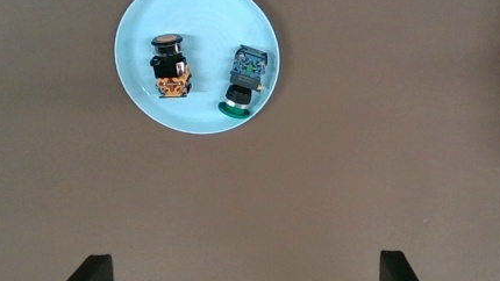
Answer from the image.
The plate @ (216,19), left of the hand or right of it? left
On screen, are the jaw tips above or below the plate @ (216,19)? below
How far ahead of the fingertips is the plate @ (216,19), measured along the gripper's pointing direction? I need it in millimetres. 352
